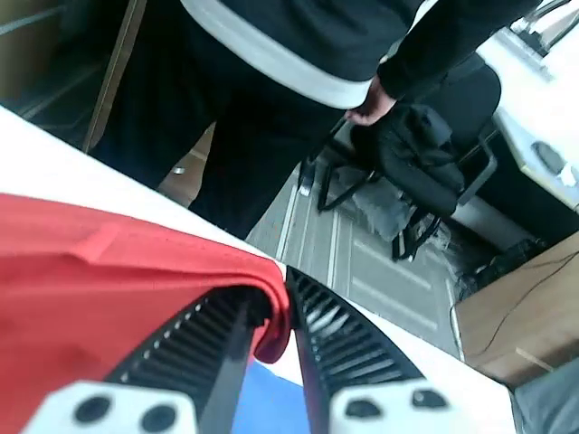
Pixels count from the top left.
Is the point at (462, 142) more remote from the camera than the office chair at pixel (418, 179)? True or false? true
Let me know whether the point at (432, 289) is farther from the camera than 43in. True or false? true
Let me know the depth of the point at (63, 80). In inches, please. around 61.5in
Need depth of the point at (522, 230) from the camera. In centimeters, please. around 230.5cm
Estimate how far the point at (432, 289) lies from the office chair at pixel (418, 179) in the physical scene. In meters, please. around 0.610m
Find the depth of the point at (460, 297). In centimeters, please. around 214.0cm
